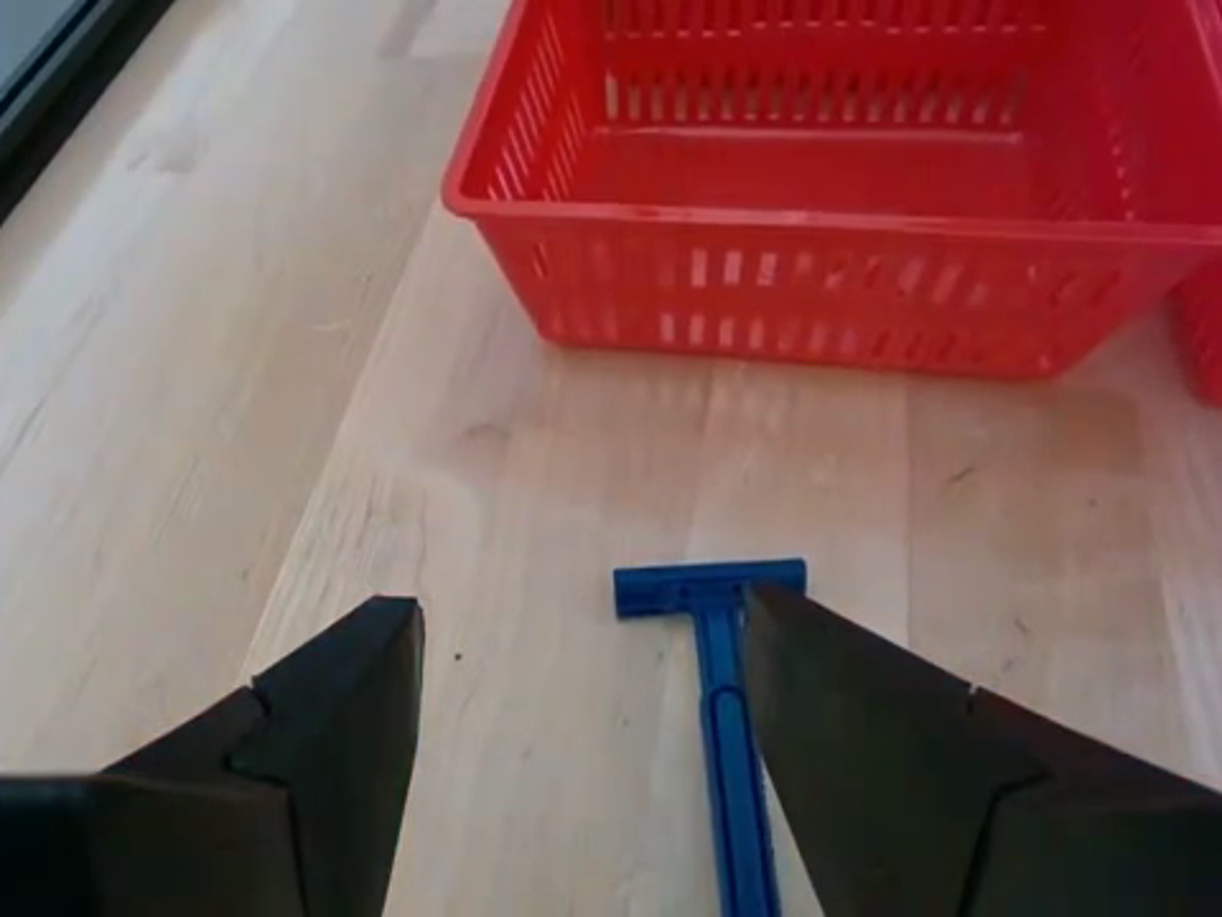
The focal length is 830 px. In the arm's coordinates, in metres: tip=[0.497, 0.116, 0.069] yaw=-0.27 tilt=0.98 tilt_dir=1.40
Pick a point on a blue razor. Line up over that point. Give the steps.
Blue razor: at (714, 689)
Going straight down, the gripper lands at: (606, 761)
Gap right in the image ≈ 0.023 m
Gap up in the image ≈ 0.013 m
Image right, in the arm's axes = (cos(yaw), sin(yaw)) = (cos(-0.27), sin(-0.27)) = (0.964, -0.267)
Image up, in the arm's axes = (-sin(yaw), cos(yaw)) = (0.267, 0.964)
Move = gap right × image right + gap up × image up = 0.023 × (0.964, -0.267) + 0.013 × (0.267, 0.964) = (0.026, 0.006) m
Target = tip + move = (0.497, 0.116) + (0.026, 0.006) = (0.523, 0.122) m
Distance to move = √(0.026² + 0.006²) = 0.027 m
Lined up already (within 0.02 m)? 0.027 ≥ 0.02, so no
